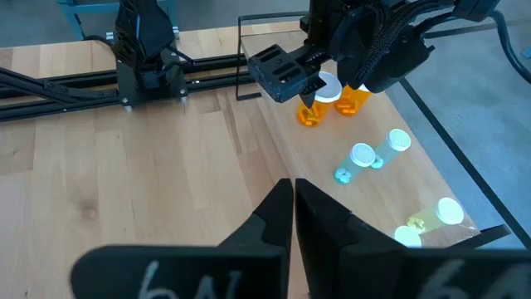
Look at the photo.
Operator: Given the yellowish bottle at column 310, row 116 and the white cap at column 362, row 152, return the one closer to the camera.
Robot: the white cap
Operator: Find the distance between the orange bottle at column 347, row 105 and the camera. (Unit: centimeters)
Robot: ~39.9 centimeters
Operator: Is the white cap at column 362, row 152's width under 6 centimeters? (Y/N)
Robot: Y
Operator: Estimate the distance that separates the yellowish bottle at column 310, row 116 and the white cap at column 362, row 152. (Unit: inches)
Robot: ~3.9 inches
